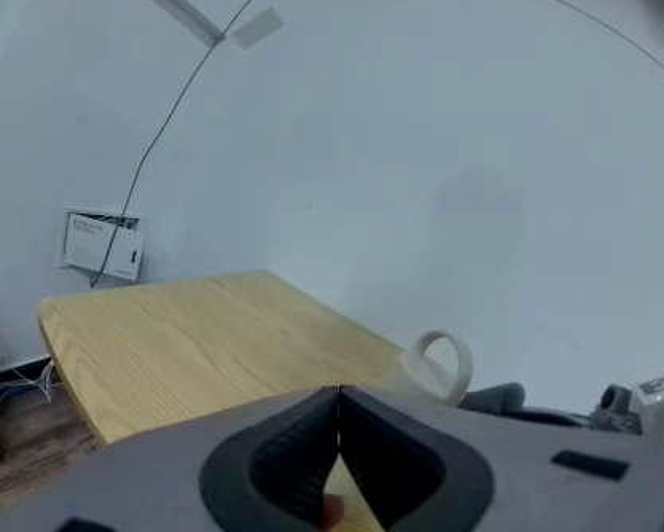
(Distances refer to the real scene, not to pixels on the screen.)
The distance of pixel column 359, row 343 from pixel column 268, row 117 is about 77 cm.
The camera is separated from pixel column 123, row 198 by 70 cm.
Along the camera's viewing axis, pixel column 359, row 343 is 56 cm out.
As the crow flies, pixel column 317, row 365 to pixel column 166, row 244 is 89 cm.
